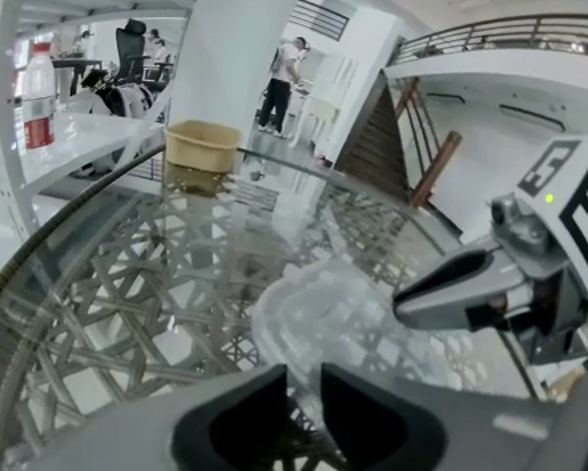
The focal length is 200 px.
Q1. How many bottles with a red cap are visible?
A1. One bottle.

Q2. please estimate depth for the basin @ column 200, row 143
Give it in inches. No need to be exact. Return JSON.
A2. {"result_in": 10}

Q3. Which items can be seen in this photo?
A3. A clear plastic container, a yellowish basin, a bottle with a red cap, an office chair and robotic grippers are visible.

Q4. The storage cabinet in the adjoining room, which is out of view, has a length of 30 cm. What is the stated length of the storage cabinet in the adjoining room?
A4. 30 cm.

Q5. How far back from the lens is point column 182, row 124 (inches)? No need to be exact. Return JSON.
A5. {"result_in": 13}

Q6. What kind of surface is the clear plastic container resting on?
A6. A glass tabletop over a woven lattice.

